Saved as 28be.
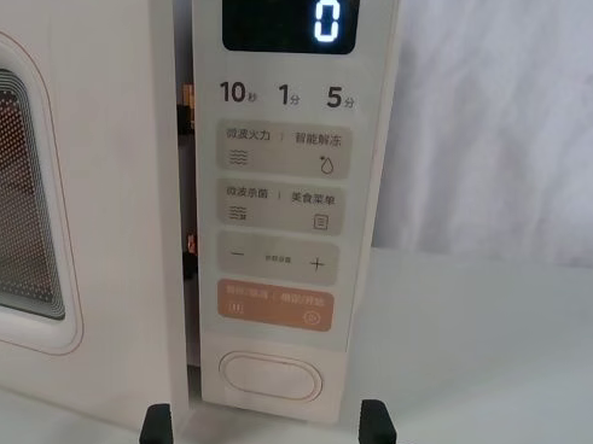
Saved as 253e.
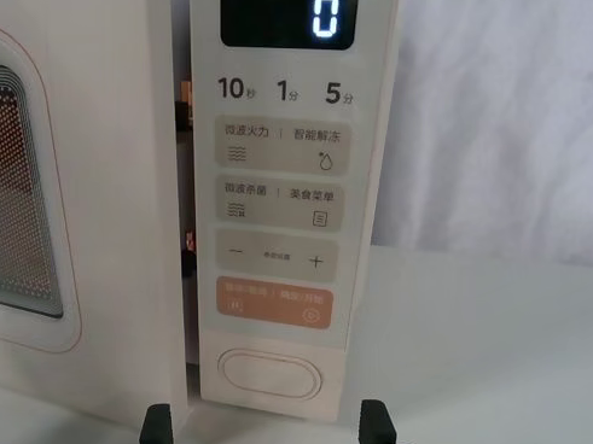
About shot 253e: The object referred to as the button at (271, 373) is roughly 5.7 cm long.
